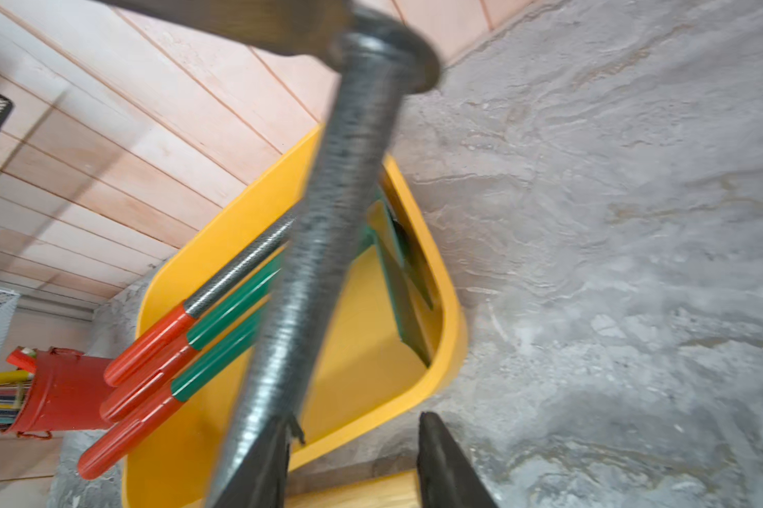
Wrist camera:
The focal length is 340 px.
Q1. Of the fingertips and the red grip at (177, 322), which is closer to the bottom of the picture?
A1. the fingertips

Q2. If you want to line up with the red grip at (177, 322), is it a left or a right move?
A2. left

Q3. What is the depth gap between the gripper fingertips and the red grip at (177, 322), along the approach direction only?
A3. roughly 0.213 m

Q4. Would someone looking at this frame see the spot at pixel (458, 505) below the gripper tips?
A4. yes

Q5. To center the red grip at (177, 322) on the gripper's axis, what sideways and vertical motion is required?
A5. left: 0.182 m, then down: 0.140 m

